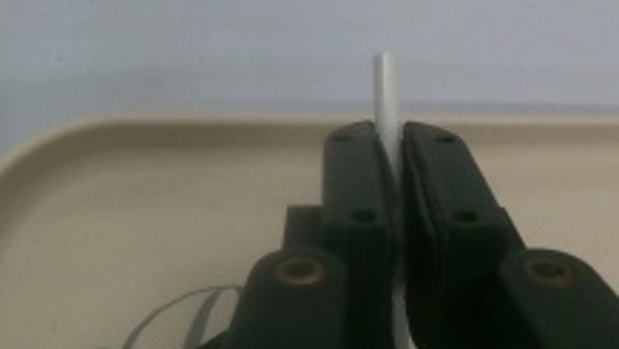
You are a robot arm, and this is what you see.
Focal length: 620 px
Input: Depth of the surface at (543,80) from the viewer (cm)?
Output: Roughly 20.0 cm.
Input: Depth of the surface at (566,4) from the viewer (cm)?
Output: Roughly 21.7 cm.
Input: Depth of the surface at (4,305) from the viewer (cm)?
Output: Roughly 12.2 cm.
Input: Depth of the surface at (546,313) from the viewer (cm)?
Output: Roughly 6.3 cm.
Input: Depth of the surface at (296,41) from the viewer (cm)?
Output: Roughly 16.9 cm.
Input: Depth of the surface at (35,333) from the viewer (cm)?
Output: Roughly 12.2 cm.
